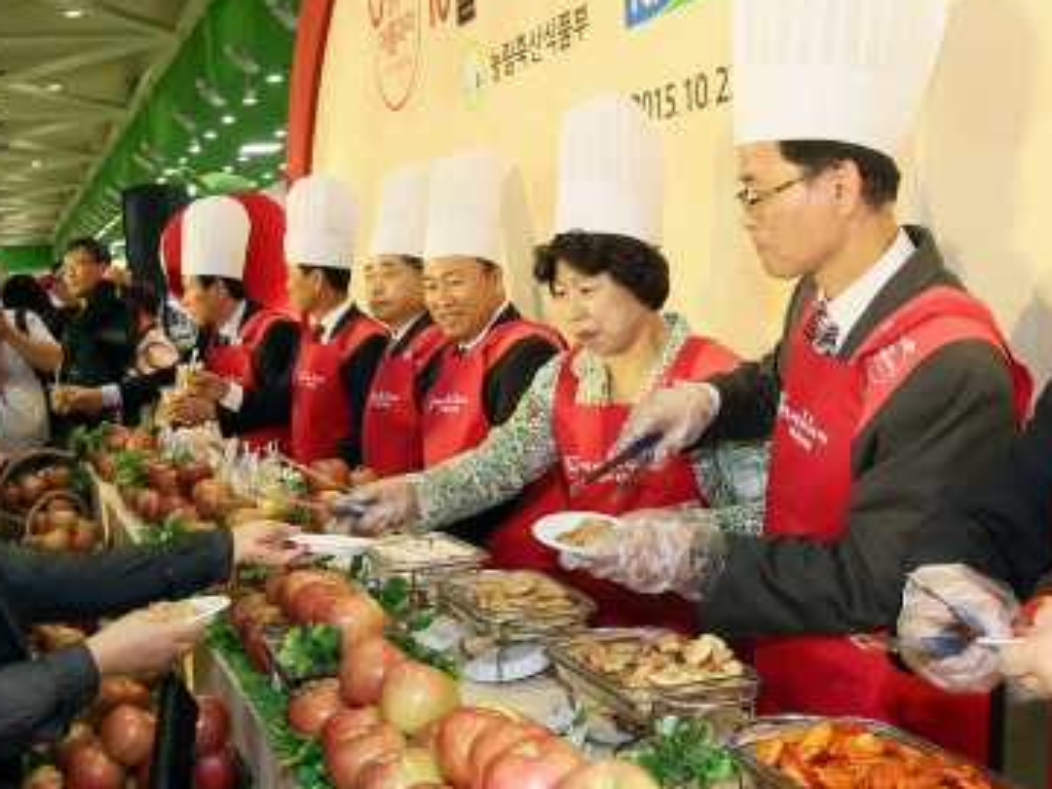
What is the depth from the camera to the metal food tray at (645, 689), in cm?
169.9
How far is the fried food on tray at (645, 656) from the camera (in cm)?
177.8
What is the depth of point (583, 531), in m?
2.279
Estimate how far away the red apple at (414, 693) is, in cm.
191.0
